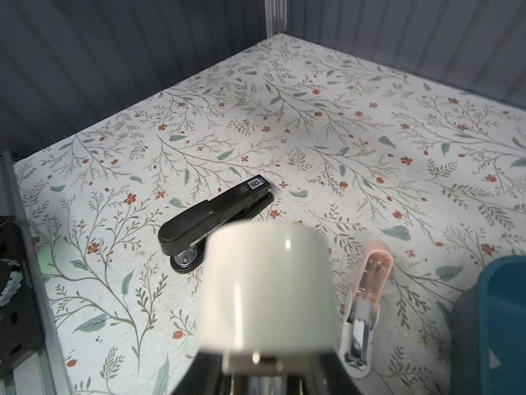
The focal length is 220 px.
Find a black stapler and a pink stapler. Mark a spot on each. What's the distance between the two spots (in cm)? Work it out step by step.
Black stapler: at (241, 202), depth: about 27.1 cm
Pink stapler: at (361, 314), depth: about 20.9 cm
Offset in the image plane: about 15.5 cm
Depth offset = 27.1 - 20.9 = 6.2 cm
Straight-line distance = sqrt(offset in the image plane^2 + depth offset^2) = sqrt(15.5^2 + 6.2^2) = 16.7 cm
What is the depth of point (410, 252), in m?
0.259
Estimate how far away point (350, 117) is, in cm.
41.4
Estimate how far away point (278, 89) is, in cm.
49.0
